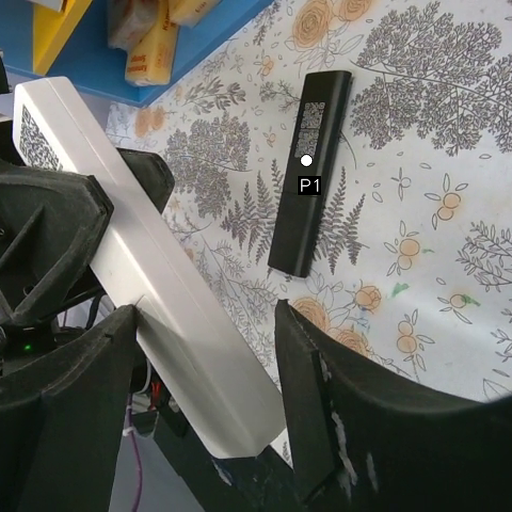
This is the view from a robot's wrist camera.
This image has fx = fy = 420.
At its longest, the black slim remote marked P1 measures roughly 151 millimeters.
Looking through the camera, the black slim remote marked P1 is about 313 millimeters away.
